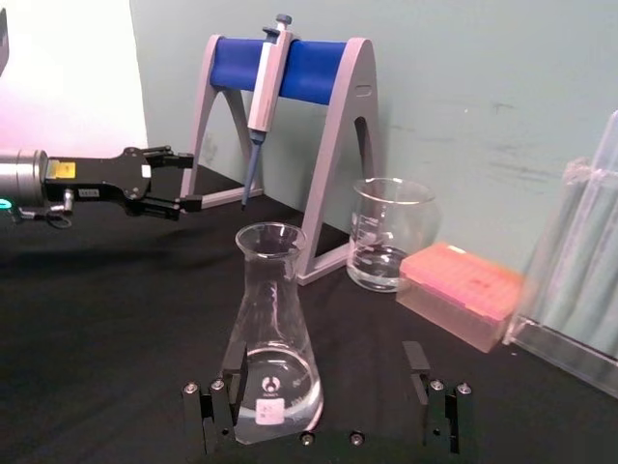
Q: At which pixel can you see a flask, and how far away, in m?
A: <270, 352>, 0.244m
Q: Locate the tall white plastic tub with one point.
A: No tall white plastic tub visible
